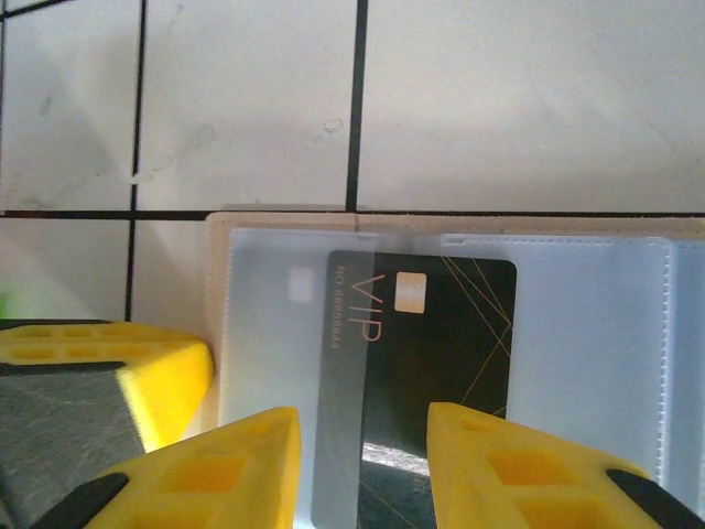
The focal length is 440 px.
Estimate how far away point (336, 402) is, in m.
0.133
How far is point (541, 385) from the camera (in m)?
0.110
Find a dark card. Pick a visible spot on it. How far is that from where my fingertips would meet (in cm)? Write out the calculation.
Where the fingertips would meet: pixel (361, 429), depth ~ 9.3 cm
Dark card: pixel (424, 320), depth ~ 12.1 cm
Ahead = object depth - fingertip depth = 12.1 - 9.3 = 2.8 cm
Right of the fingertips ~ 1.8 cm
Down from the fingertips ~ -2.0 cm
Straight-line distance = sqrt(ahead**2 + right**2 + down**2) = sqrt(2.8**2 + 1.8**2 + (-2.0)**2) = 3.9 cm
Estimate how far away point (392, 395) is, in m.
0.125
